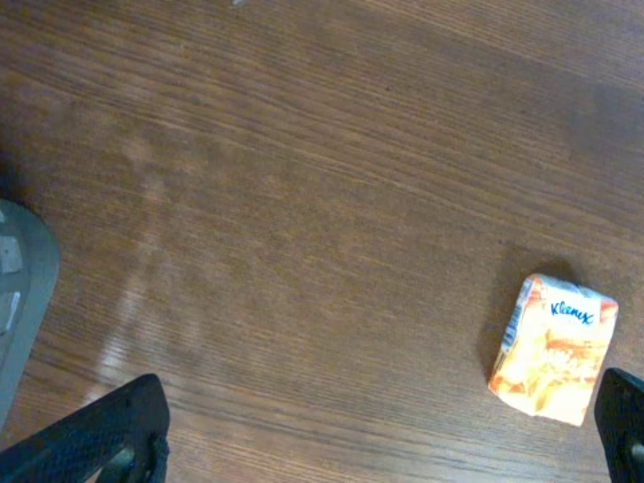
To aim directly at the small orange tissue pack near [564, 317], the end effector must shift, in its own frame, down.
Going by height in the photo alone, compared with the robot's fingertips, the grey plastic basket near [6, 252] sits higher.
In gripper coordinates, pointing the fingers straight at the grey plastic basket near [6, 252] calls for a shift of 17.8 centimeters to the left and 2.2 centimeters down.
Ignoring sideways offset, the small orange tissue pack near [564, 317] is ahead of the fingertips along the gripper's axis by 13.2 centimeters.
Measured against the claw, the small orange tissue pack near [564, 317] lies right.
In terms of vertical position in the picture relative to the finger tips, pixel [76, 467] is further down.
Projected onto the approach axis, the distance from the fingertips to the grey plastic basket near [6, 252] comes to 10.9 centimeters.
